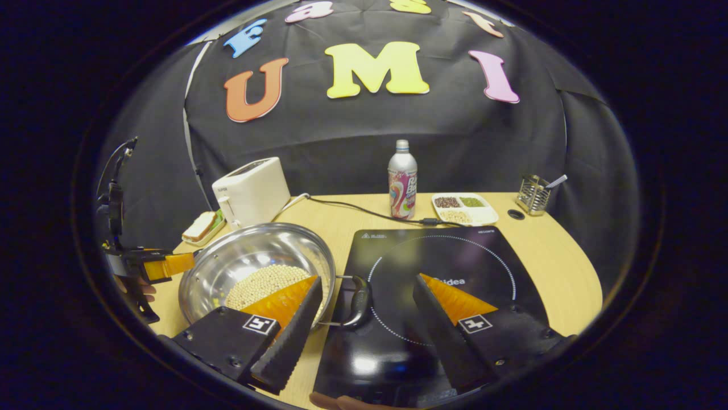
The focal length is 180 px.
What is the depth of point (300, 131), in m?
0.587
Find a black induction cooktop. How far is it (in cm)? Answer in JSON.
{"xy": [463, 255], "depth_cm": 24.4}
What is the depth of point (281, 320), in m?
0.077
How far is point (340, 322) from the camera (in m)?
0.169
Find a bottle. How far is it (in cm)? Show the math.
Location: (402, 164)
Endpoints: (388, 179), (416, 179)
Size in pixels = 416 − 388 = 28 px
Physical size ≈ 6.2 cm
Distance = focal length × physical size / size in pixels = 180 × 6.2 / 28 = 39.9 cm
